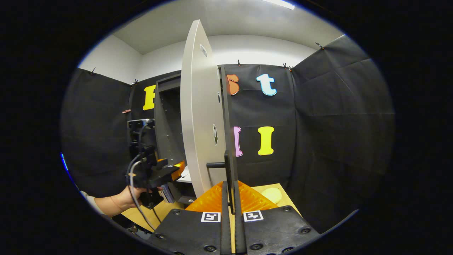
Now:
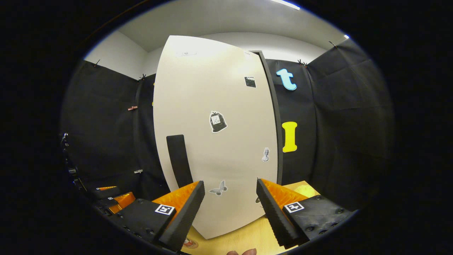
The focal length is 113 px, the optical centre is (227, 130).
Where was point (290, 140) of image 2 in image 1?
[266, 144]
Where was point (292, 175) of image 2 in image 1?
[268, 177]
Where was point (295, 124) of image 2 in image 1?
[272, 128]
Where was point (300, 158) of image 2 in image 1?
[277, 162]
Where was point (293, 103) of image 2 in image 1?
[272, 109]
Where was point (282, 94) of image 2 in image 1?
[259, 99]
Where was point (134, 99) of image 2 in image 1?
[128, 103]
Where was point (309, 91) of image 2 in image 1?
[291, 96]
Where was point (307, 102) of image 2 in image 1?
[287, 107]
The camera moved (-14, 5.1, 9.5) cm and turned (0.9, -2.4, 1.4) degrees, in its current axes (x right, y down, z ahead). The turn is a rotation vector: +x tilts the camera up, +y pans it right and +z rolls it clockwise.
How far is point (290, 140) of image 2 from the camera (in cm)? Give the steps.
In image 1: (266, 144)
Lens distortion: too large to triangulate
Depth by eye: about 85.8 cm
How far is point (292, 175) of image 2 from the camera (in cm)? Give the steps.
In image 1: (268, 177)
Lens distortion: too large to triangulate
Depth by eye: about 86.5 cm
